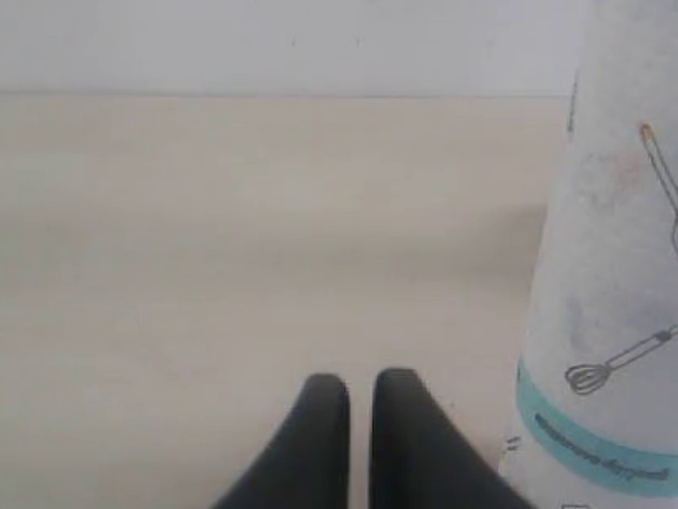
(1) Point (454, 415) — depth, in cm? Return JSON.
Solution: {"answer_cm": 37.9}
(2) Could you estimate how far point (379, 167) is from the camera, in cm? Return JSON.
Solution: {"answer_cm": 58.5}
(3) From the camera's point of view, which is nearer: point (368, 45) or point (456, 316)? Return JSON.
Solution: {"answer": "point (456, 316)"}
